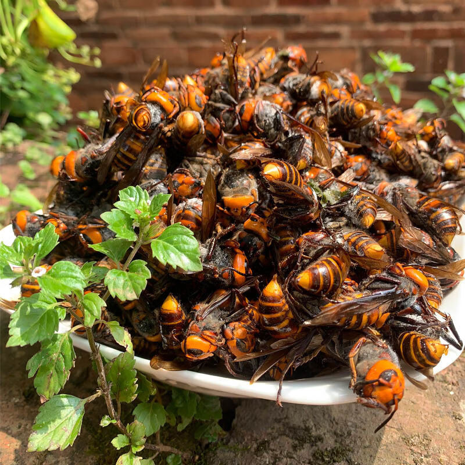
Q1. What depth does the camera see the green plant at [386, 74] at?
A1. ~50.5 centimeters

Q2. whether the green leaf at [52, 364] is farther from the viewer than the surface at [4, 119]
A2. no

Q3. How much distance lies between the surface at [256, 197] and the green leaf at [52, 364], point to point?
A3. ~11.1 centimeters

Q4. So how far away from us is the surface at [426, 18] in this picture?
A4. ~63.4 centimeters

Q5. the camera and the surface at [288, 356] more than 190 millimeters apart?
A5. yes

